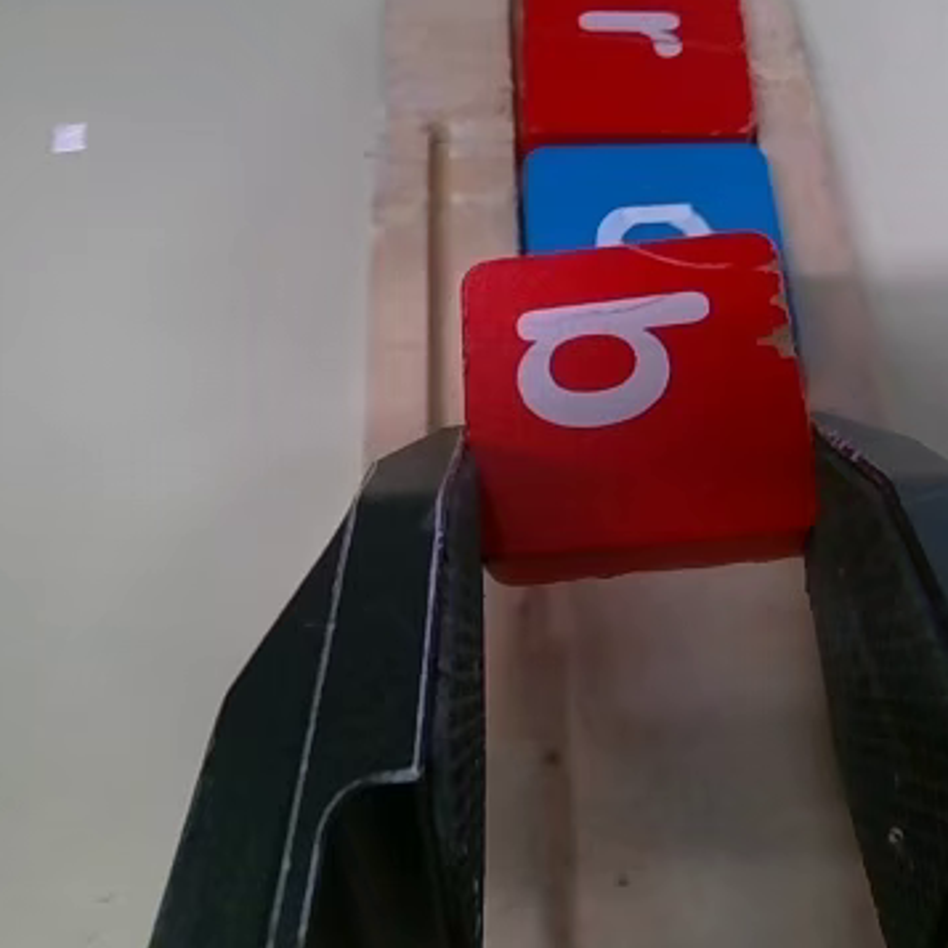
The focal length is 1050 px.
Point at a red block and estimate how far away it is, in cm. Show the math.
Pixel: (635, 383)
Edges: (469, 427), (799, 390)
Span in the image = sqrt((799 - 469)**2 + (427 - 390)**2) = 332 px
True span ~ 3.0 cm
Distance = focal length * true span / span in the image = 1050 * 3.0 / 332 = 9.5 cm
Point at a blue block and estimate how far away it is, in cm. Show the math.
Pixel: (588, 197)
Edges: (524, 204), (774, 204)
Span in the image = 774 - 524 = 250 px
True span ~ 3.1 cm
Distance = focal length * true span / span in the image = 1050 * 3.1 / 250 = 13.0 cm
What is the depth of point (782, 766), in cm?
10.4
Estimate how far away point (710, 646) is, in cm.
11.0
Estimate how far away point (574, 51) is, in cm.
14.0
